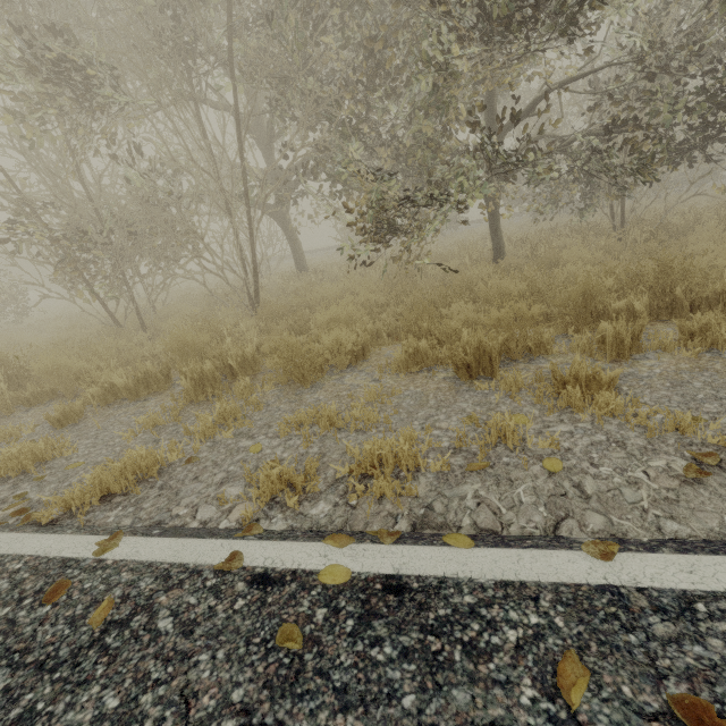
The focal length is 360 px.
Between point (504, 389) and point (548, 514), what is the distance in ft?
4.90

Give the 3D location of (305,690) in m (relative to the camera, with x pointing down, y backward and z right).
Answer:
(1.05, -1.17, -0.18)

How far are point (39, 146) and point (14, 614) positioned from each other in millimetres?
8835

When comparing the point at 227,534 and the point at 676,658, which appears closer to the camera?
the point at 676,658

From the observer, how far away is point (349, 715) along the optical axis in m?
1.08

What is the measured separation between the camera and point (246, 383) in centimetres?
417

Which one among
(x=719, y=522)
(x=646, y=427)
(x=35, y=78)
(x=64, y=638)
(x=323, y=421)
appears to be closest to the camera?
(x=64, y=638)

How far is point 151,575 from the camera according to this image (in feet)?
5.73

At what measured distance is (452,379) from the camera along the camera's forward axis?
3607 millimetres

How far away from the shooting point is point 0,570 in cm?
196

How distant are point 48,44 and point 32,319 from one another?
14.6 meters

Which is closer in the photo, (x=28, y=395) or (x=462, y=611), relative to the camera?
(x=462, y=611)

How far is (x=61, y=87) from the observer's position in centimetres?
655

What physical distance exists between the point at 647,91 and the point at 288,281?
28.5 feet

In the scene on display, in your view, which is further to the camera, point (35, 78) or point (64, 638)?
point (35, 78)

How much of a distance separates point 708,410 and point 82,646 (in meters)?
3.68

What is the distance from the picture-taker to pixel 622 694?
40.4 inches

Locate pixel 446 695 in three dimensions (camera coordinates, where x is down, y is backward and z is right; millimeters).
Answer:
(1001, -1092, 251)

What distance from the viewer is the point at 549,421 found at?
2.65m

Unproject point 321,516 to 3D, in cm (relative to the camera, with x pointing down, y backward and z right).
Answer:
(89, -210, -24)

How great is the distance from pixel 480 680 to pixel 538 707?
6.3 inches

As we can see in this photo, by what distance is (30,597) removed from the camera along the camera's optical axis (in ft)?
5.71

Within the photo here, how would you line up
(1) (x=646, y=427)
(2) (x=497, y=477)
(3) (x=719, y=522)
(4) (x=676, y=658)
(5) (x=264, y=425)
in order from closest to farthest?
(4) (x=676, y=658) → (3) (x=719, y=522) → (2) (x=497, y=477) → (1) (x=646, y=427) → (5) (x=264, y=425)
